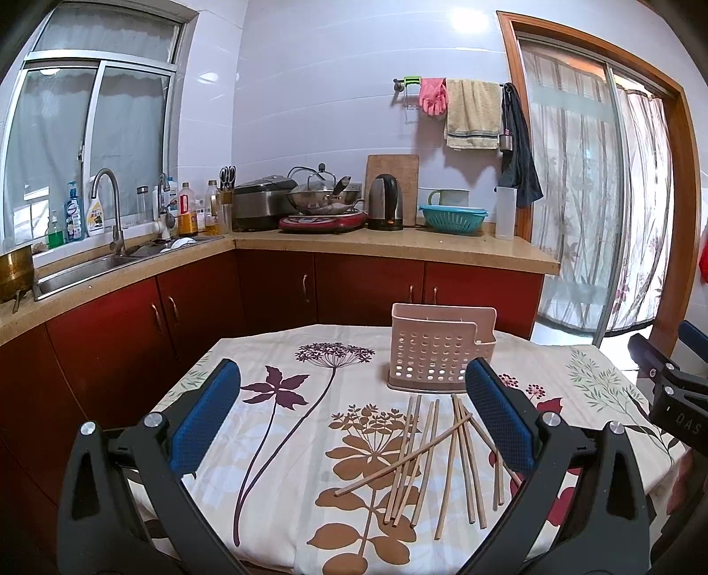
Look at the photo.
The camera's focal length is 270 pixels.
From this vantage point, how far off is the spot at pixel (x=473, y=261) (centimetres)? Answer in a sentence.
Its depth is about 71.0 cm.

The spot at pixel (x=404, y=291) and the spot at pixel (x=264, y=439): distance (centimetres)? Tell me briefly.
Looks like 60.1 cm.

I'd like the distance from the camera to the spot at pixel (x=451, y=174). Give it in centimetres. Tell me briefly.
Somewhere near 116.5 cm.

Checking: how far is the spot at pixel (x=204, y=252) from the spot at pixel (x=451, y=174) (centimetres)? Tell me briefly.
Around 111.7 cm.

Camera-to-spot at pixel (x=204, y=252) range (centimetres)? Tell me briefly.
Estimated at 85.3 cm.

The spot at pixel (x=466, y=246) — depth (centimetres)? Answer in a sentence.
That's 79.1 cm.

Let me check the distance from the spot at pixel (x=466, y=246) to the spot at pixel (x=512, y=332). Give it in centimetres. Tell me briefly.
Roughly 31.1 cm.

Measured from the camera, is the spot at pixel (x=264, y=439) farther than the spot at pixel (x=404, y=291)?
no

